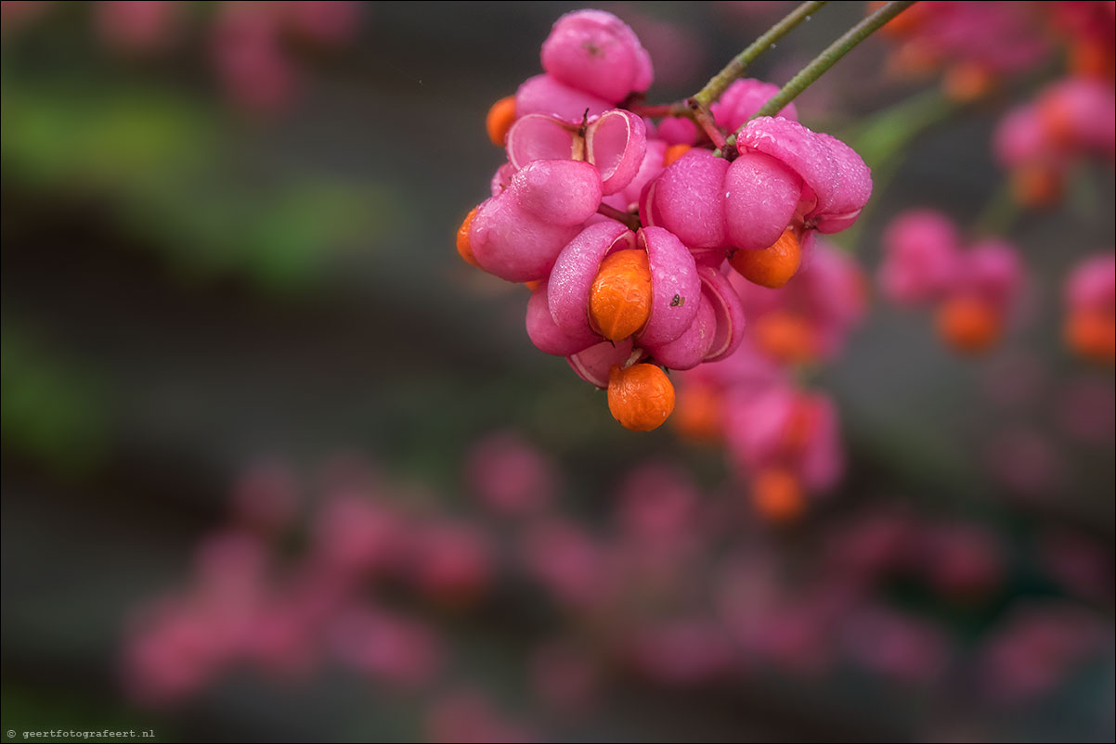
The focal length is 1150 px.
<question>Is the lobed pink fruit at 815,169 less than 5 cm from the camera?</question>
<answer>no</answer>
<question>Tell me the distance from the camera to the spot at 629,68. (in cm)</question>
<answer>10.1 cm</answer>
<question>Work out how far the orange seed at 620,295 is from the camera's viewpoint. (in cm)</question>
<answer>8.2 cm</answer>
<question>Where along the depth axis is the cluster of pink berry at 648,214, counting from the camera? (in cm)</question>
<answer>8.9 cm</answer>
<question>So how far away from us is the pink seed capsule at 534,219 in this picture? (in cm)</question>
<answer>8.5 cm</answer>
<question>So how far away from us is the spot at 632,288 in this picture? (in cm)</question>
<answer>8.2 cm</answer>
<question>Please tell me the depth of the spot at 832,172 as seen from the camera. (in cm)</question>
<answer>8.5 cm</answer>
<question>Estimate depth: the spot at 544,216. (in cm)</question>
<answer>8.5 cm</answer>
